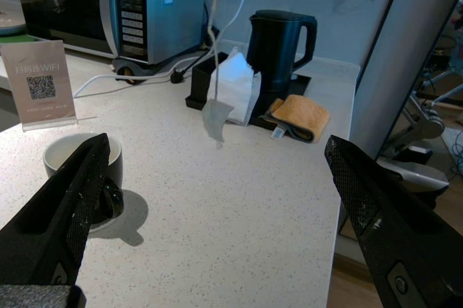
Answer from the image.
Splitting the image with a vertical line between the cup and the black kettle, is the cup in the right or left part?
left
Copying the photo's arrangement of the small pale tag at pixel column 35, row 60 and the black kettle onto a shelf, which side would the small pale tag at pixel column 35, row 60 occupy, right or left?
left
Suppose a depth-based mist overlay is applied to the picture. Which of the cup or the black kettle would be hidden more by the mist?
the black kettle
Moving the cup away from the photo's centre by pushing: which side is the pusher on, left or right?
right
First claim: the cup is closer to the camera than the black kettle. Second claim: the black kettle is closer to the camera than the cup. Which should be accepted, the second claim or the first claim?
the first claim
